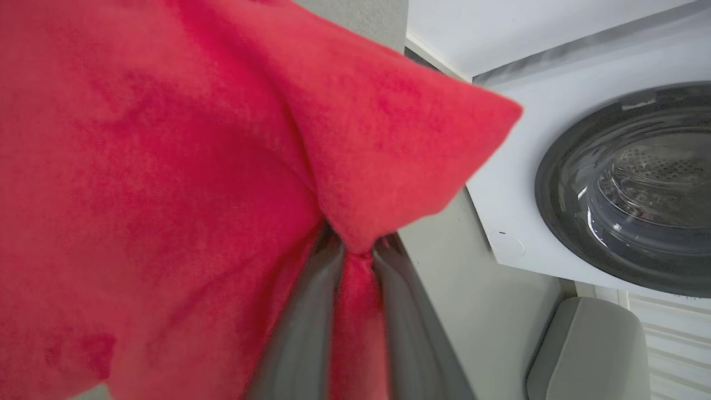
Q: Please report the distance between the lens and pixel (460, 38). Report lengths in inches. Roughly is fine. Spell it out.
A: Twenty-two inches
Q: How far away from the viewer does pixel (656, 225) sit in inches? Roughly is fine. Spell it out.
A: Twenty inches
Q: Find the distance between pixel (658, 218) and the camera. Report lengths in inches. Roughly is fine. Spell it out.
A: Twenty inches
